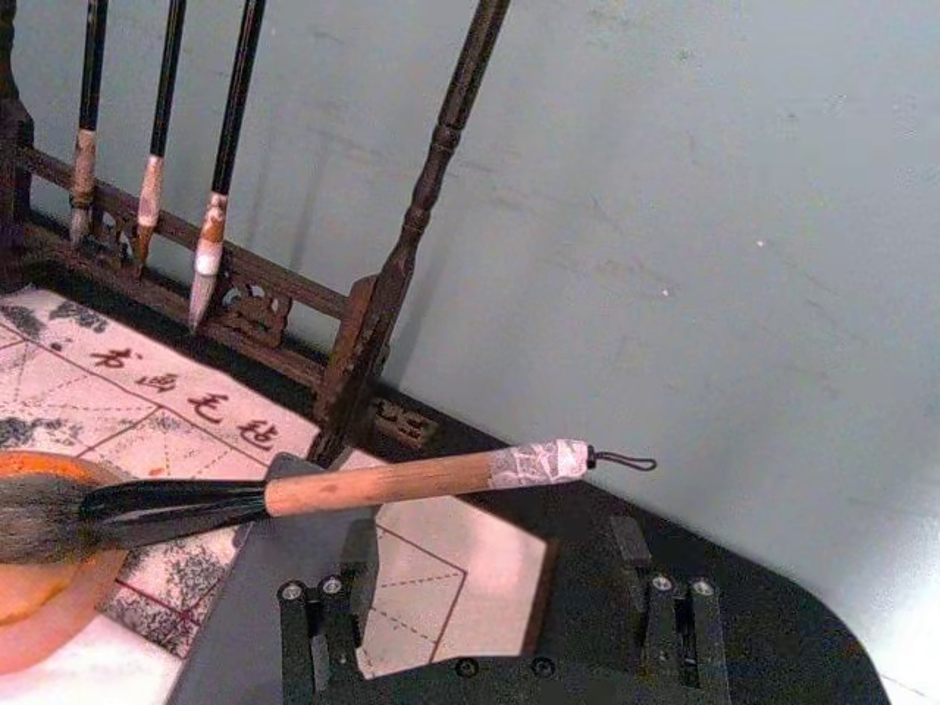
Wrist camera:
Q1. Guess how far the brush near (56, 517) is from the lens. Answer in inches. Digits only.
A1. 8.5

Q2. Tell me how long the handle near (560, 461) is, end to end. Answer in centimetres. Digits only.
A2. 11.6

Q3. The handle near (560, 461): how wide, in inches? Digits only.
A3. 0.5

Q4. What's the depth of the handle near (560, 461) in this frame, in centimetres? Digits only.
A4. 19.1

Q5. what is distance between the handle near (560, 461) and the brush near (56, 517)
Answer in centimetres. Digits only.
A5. 18.9

